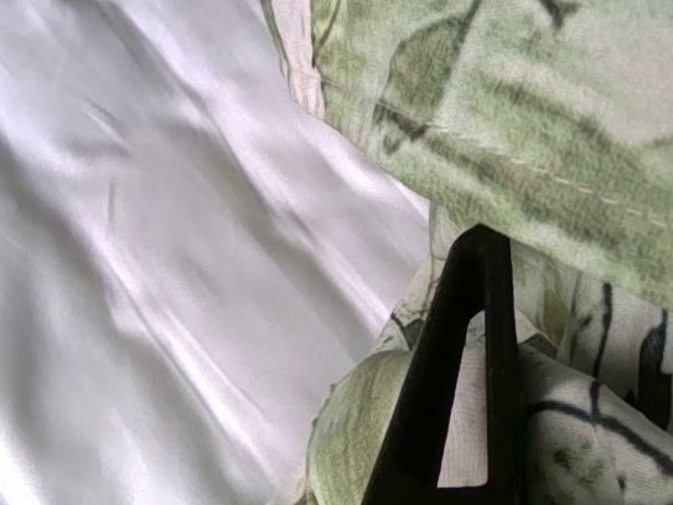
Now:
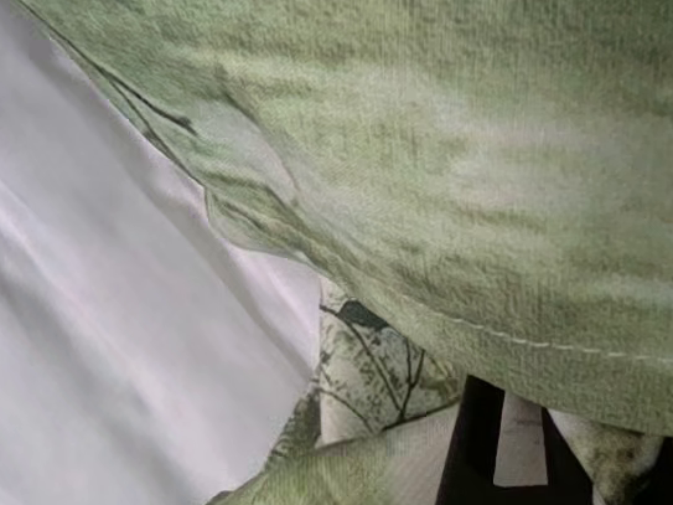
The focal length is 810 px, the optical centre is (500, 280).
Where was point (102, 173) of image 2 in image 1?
[323, 355]
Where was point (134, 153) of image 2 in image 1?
[354, 329]
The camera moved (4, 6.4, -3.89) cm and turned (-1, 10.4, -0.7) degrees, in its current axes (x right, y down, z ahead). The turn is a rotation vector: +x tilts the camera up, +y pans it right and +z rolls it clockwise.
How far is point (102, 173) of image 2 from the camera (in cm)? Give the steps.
Match in image 1: (323, 355)
Lens distortion: small
Corrected for the turn = (323, 355) rotated by (1, -10.4, 0.7) degrees = (160, 342)
Shift in y = 342 - 173 = 169 px
Pixels from centre = 342 - 280 = 62 px
Depth = (focal length * move down - pixels from centre * move ahead) / shift = (810 * 6.4 - 62 * (-3.89)) / 169 = (5184 - (-241.18)) / 169 = 5425.18 / 169 = 32.1 cm
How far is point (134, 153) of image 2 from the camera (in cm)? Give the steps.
Match in image 1: (354, 329)
Lens distortion: small
Corrected for the turn = (354, 329) rotated by (1, -10.4, 0.7) degrees = (195, 314)
Shift in y = 314 - 153 = 161 px
Pixels from centre = 314 - 280 = 34 px
Depth = (focal length * move down - pixels from centre * move ahead) / shift = (810 * 6.4 - 34 * (-3.89)) / 161 = (5184 - (-132.26)) / 161 = 5316.26 / 161 = 33.0 cm
